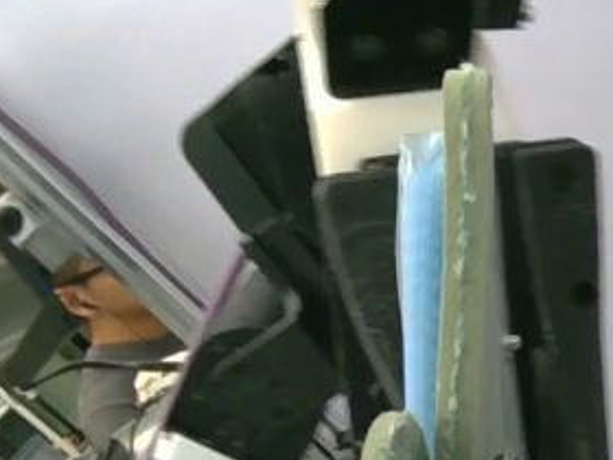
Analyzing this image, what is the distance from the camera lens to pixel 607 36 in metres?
0.59

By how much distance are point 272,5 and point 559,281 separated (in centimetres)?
46.1

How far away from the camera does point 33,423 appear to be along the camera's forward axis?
4.30m

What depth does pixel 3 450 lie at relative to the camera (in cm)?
421.5

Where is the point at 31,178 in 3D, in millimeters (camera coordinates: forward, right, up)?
(761, -200, 35)

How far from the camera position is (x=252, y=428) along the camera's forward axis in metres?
0.37

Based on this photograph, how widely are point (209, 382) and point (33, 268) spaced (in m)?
0.29

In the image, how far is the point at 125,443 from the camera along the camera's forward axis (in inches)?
31.10

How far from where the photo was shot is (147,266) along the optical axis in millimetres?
777

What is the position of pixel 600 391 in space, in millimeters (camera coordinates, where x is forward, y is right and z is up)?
(226, 73, -40)

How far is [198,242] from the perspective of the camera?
0.77 m

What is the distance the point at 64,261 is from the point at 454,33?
58.7 centimetres

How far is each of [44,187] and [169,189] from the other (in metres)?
0.09

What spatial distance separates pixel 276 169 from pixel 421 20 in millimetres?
103

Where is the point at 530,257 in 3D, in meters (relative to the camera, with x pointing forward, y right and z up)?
(0.244, 0.059, -0.007)

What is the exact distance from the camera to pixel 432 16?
24.9 cm

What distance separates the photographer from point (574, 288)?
240mm

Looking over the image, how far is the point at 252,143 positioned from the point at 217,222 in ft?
1.38
